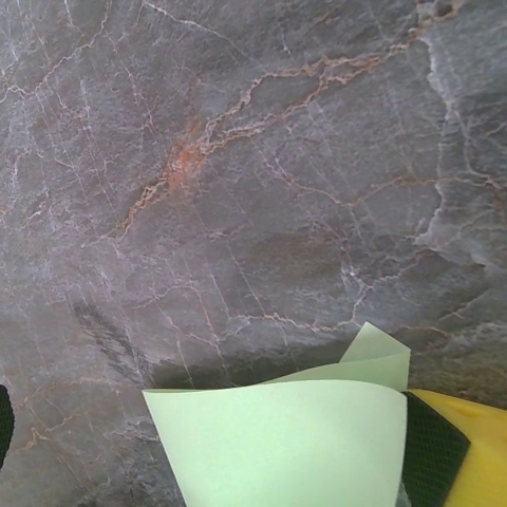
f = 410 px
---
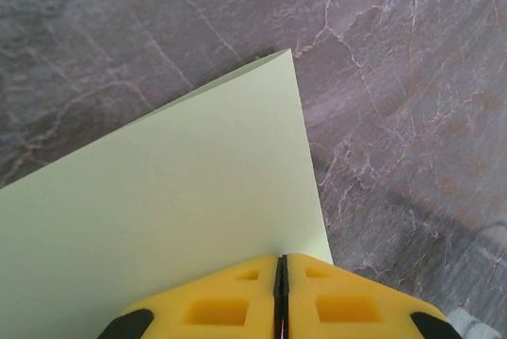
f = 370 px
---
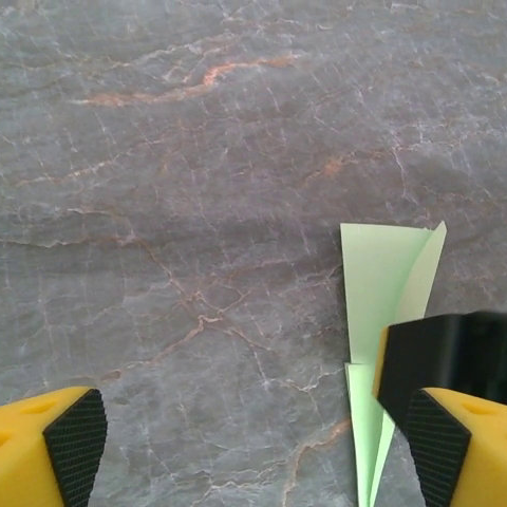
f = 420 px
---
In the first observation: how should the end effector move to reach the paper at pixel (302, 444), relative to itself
26 mm right / 18 mm down / 4 mm forward
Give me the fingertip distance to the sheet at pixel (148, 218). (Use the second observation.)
~42 mm
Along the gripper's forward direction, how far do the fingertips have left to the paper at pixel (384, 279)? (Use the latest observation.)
~188 mm
